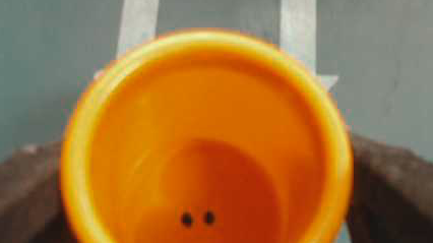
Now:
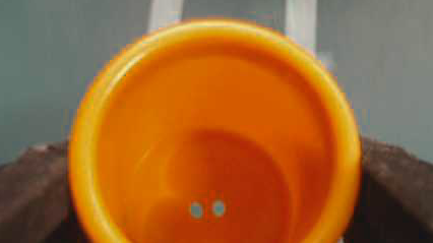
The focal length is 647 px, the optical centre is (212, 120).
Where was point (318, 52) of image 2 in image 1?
[320, 62]
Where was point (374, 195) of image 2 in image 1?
on the gripper
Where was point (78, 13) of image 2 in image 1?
[34, 19]
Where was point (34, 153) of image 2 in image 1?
on the gripper
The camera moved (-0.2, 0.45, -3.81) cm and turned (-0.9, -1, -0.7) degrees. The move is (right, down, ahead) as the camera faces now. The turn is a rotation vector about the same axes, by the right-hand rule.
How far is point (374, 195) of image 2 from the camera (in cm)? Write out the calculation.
Match in image 1: it moves with the camera, so can't triangulate
Estimated depth ≈ 11.5 cm
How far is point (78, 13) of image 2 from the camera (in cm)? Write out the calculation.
Match in image 1: (34, 19)
Lens distortion: small
Corrected for the turn = (34, 19) rotated by (0.9, 1, 0.7) degrees = (47, 7)
Shift in x = 47 − 78 = -31 px
Pixels from centre = 47 − 212 = -165 px
Depth = (focal length × move right − pixels from centre × move ahead) / shift = (647 × (-0.2) − (-165) × (-3.81)) / (-31) = (-129.4 − 628.65) / (-31) = -758.05 / (-31) = 24.5 cm
